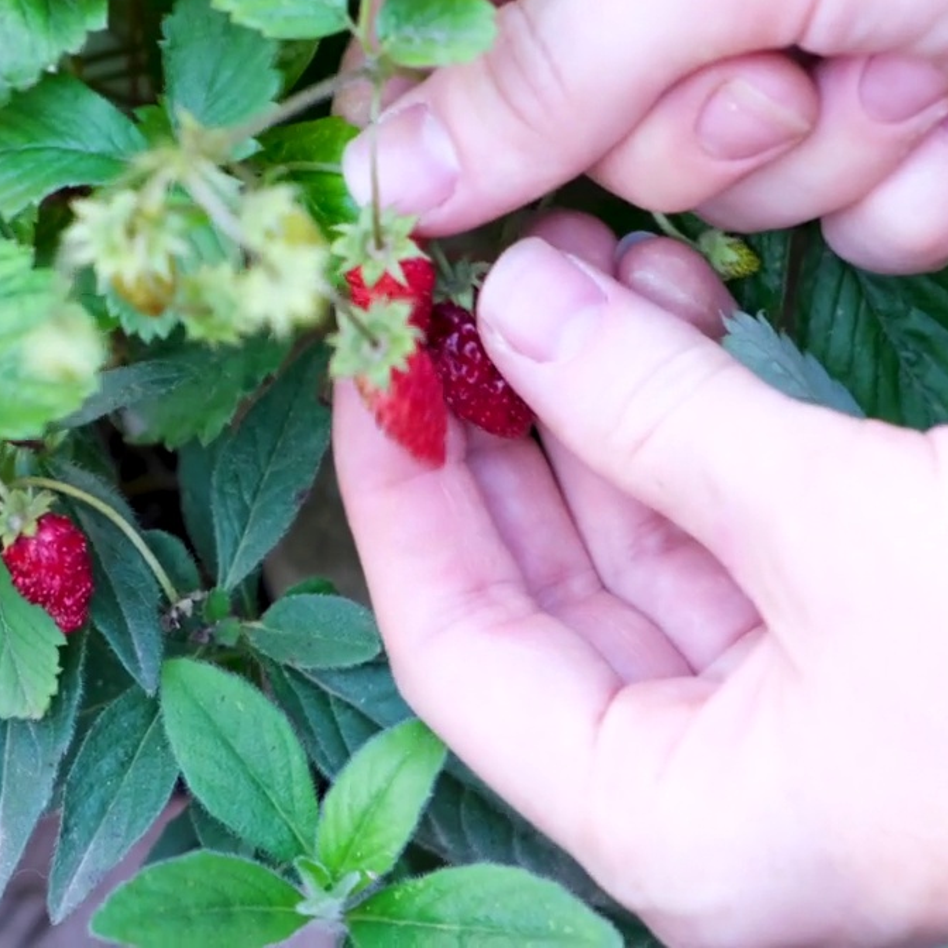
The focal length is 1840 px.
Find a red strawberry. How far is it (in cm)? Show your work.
Position in the image: (476, 375)
Edges: (435, 306), (511, 435)
Apparent size = sqrt((511 - 435)**2 + (435 - 306)**2) = 150 px
Real size ~ 1.6 cm
Depth = focal length * real size / apparent size = 1840 * 1.6 / 150 = 19.6 cm
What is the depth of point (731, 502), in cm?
17.4
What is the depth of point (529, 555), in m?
0.22
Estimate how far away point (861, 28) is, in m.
0.18
